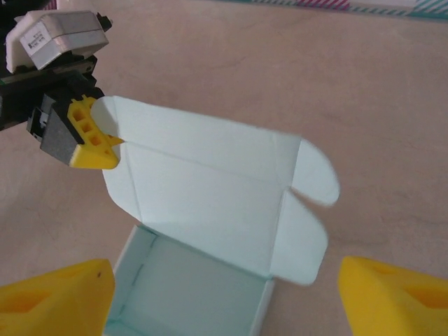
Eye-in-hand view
> Hey, is the hand aimed at the paper box near column 207, row 183 to within about 2 centimetres?
No.
> What is the depth value of the paper box near column 207, row 183 in cm?
22.1 centimetres.
